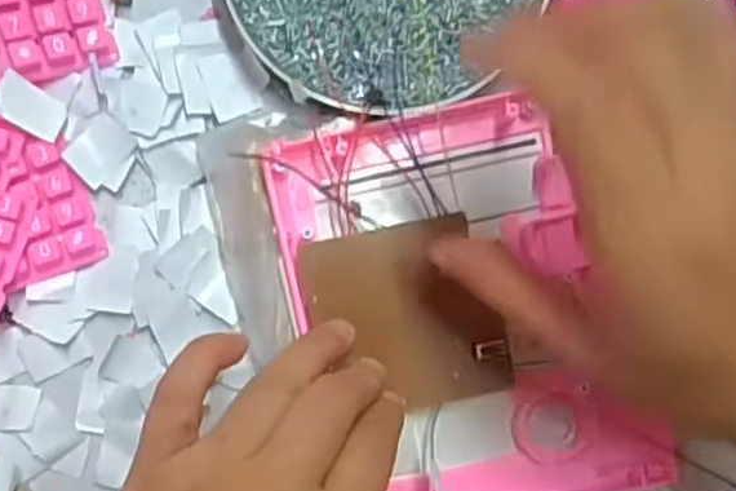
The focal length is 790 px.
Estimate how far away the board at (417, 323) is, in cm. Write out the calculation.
Edge pixels: (383, 227), (429, 408)
Actual size ≈ 7.4 cm
Size in the image = √((429 - 383)² + (408 - 227)²) = 187 px
Depth = focal length · actual size / size in the image = 790 · 7.4 / 187 = 31.3 cm
